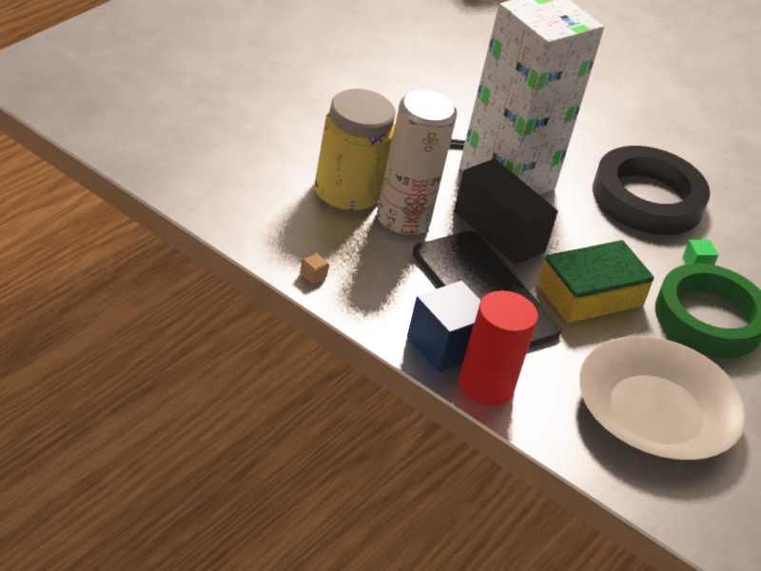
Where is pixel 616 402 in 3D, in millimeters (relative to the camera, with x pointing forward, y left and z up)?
(1319, -203, -100)

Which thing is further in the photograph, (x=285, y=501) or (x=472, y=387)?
(x=285, y=501)

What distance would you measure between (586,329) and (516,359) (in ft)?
0.487

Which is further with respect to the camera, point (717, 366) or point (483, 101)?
point (483, 101)

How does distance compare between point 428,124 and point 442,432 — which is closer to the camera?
point 428,124

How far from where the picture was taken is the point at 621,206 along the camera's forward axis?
150.9cm

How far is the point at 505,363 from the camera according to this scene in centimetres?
126.2

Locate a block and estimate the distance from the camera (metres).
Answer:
(700,252), 1.467 metres

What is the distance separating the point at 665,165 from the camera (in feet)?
5.158

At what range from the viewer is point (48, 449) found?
2039 mm

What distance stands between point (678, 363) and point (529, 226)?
185 mm

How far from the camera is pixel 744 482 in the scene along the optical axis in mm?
1277

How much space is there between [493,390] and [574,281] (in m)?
0.155

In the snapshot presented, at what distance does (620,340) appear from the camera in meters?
1.354

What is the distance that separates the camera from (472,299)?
4.327 ft

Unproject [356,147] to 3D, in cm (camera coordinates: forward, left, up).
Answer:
(140.7, 2.2, 12.6)

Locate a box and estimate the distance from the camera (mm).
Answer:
[505, 210], 1426 mm

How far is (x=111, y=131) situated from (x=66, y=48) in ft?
0.488

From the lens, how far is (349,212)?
1461 mm
